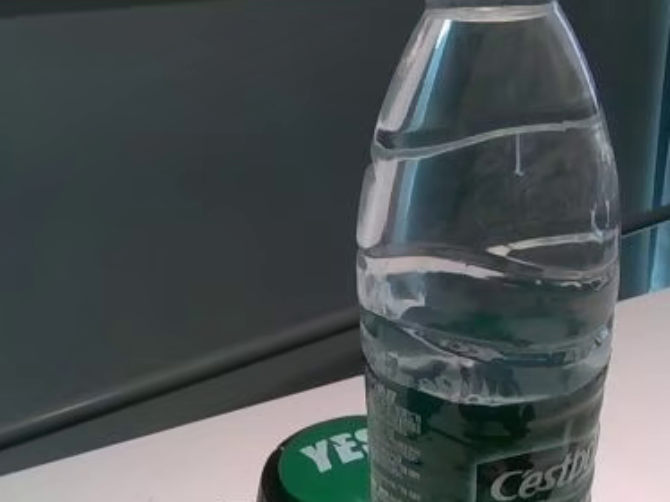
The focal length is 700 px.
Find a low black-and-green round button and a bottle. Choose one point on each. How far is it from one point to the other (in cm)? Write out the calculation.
Low black-and-green round button: pixel (317, 476), depth ≈ 26.6 cm
Bottle: pixel (491, 298), depth ≈ 14.9 cm
Offset across the image ≈ 7.5 cm
Depth offset = 26.6 − 14.9 = 11.7 cm
Total distance = √(offset across the image² + depth offset²) = √(7.5² + 11.7²) = 13.9 cm
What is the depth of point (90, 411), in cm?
64.4
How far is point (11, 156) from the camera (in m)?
0.668
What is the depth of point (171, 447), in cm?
36.2
